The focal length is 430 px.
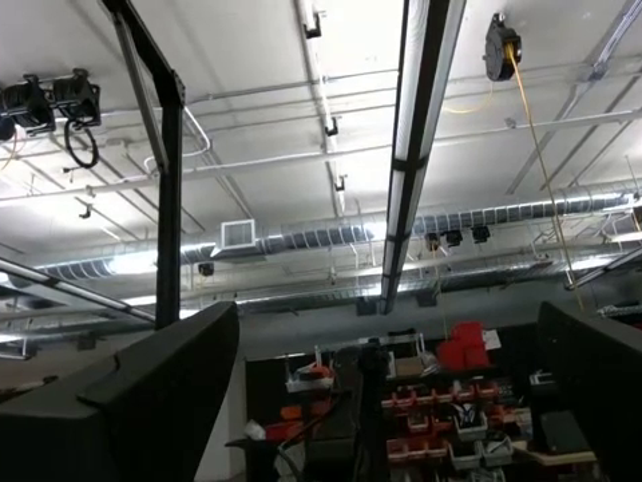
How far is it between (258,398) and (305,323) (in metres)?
1.02

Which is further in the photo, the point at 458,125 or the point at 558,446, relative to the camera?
the point at 458,125

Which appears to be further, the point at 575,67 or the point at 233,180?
the point at 233,180

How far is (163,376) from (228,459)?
5490 mm

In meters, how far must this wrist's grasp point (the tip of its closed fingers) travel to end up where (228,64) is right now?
2.52

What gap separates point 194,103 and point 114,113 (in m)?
0.49

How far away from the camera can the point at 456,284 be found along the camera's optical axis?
5.00 meters

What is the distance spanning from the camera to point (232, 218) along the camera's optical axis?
3929 millimetres

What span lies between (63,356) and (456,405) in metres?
4.90

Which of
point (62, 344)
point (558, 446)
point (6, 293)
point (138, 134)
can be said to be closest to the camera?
point (558, 446)

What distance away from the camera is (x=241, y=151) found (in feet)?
10.09

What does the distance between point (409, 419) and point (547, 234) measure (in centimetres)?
321.1

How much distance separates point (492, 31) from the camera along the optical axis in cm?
221.9

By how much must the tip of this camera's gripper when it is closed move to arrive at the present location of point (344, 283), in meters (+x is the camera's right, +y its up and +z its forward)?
(0.261, -0.465, 4.811)

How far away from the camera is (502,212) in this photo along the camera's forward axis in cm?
378.2

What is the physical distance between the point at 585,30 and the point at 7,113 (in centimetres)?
313.1

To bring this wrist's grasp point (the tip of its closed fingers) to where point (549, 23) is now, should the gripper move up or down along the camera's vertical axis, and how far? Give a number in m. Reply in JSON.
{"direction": "up", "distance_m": 1.197}

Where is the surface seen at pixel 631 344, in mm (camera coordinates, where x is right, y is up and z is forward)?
(56, -19, 73)

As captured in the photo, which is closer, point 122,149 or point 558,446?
point 558,446

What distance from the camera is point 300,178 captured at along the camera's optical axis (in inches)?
135.41

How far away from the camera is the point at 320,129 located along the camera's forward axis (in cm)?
292.2

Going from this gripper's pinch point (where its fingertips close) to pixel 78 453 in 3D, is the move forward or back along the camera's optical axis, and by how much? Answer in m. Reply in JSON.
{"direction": "back", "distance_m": 0.054}

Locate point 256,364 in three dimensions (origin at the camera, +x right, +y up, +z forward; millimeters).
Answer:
(-757, -1464, 5095)

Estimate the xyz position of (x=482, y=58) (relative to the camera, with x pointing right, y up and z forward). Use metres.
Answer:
(0.939, 1.060, 2.436)

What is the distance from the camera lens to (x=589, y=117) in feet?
9.43

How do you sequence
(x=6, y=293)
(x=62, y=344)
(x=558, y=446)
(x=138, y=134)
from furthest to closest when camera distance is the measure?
(x=62, y=344) > (x=6, y=293) > (x=138, y=134) > (x=558, y=446)

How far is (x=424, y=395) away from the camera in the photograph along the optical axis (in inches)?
96.82
